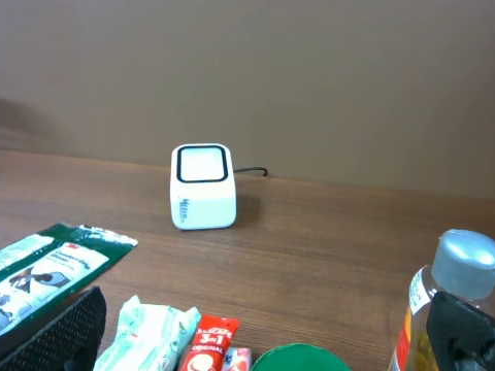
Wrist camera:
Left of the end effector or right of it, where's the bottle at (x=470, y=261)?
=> From the hand's current position, the bottle at (x=470, y=261) is to the right.
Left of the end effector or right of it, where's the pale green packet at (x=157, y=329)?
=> From the hand's current position, the pale green packet at (x=157, y=329) is to the left.
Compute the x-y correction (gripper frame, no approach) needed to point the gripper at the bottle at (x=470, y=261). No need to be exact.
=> The alignment correction needed for the bottle at (x=470, y=261) in the gripper's frame is 4 inches right and 1 inch down.
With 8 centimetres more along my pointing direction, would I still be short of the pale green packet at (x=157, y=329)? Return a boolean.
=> True
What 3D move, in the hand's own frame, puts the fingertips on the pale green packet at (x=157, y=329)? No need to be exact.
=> Measured from the fingertips in the end effector's frame, the pale green packet at (x=157, y=329) lies 4 inches left, 6 inches down and 5 inches forward.
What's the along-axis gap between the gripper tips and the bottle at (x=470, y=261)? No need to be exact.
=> Along the tool axis, the bottle at (x=470, y=261) sits beyond the tool tip by 2 inches.
